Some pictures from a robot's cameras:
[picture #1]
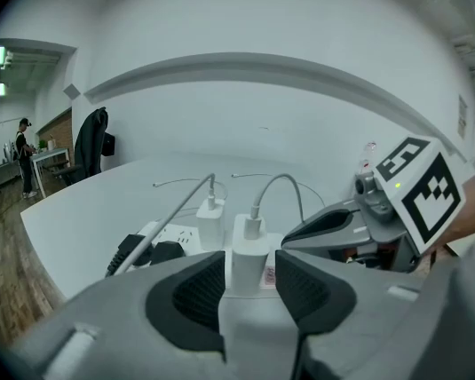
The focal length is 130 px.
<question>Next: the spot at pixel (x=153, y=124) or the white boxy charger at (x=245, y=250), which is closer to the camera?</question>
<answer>The white boxy charger at (x=245, y=250).</answer>
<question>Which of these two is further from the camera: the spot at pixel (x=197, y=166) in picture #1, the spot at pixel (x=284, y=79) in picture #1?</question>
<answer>The spot at pixel (x=284, y=79) in picture #1.</answer>
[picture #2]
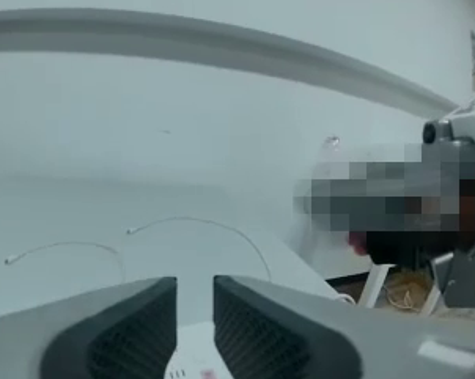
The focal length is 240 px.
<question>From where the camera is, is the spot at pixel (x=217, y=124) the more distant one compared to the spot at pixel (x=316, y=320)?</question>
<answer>Yes.</answer>
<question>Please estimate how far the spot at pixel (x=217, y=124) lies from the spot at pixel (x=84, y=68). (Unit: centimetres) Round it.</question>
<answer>About 69 centimeters.</answer>
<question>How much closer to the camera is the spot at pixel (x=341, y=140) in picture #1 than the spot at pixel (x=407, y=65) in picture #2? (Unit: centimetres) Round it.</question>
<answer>37 centimeters.</answer>
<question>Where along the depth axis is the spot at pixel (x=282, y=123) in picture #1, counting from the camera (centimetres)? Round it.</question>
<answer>About 90 centimeters.</answer>
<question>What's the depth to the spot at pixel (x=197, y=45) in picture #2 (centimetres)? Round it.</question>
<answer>About 97 centimeters.</answer>
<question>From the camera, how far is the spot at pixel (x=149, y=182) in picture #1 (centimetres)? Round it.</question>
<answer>About 42 centimeters.</answer>
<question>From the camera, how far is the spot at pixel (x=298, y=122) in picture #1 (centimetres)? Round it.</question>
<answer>About 87 centimeters.</answer>
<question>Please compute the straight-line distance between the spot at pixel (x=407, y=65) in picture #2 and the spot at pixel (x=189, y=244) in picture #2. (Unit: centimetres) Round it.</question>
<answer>About 158 centimeters.</answer>
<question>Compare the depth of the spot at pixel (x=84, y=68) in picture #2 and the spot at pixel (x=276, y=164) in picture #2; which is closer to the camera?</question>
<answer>The spot at pixel (x=84, y=68) in picture #2.</answer>
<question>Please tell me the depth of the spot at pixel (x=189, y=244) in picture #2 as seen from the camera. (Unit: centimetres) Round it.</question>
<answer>About 56 centimeters.</answer>
